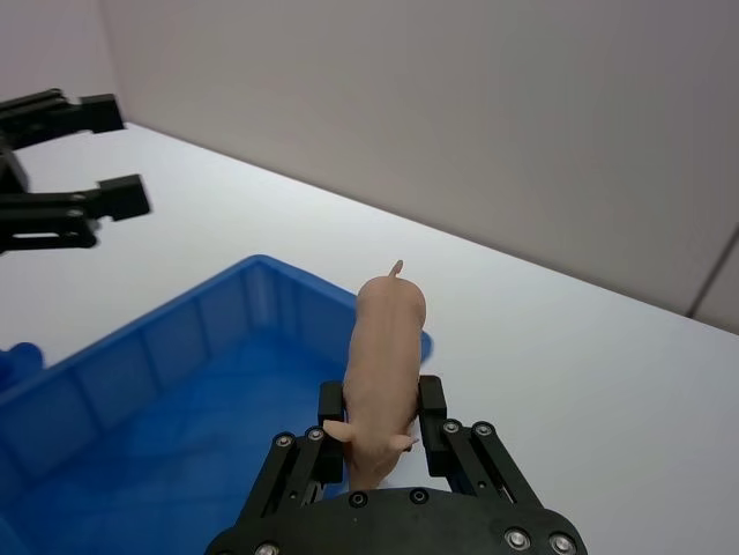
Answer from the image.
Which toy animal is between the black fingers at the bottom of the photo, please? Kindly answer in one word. Pig
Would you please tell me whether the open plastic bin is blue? Yes, it is blue.
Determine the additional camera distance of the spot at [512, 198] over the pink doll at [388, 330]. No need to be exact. 14 inches
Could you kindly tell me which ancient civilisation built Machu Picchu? The Inca
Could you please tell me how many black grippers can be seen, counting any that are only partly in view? There are two black grippers in view.
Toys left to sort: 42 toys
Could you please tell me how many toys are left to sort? 42 toys
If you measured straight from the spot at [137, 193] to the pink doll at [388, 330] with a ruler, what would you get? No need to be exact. 5 inches
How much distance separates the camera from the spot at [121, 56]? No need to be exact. 30 inches
